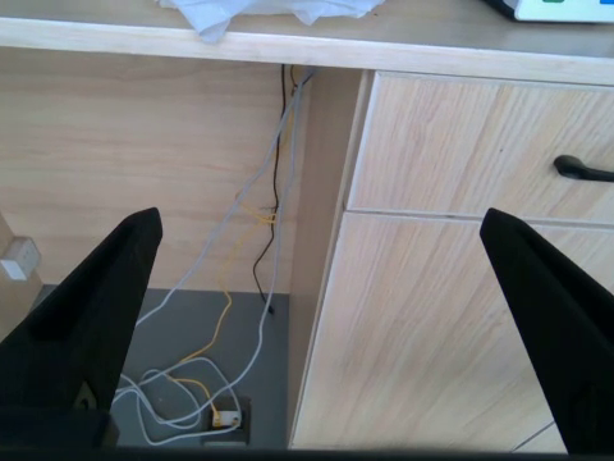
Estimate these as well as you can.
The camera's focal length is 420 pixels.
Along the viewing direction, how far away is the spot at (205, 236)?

I'd say 106.2 centimeters.

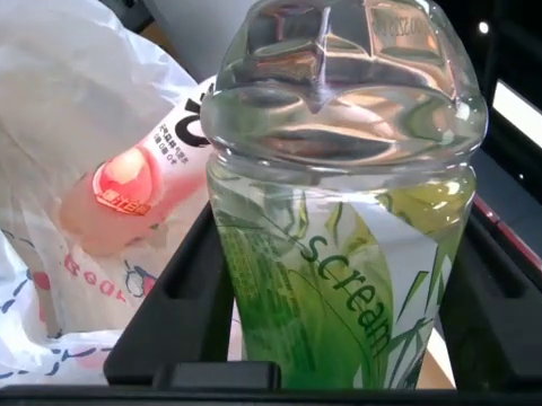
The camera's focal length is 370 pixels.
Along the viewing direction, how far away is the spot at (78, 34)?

I'd say 27.2 centimeters.

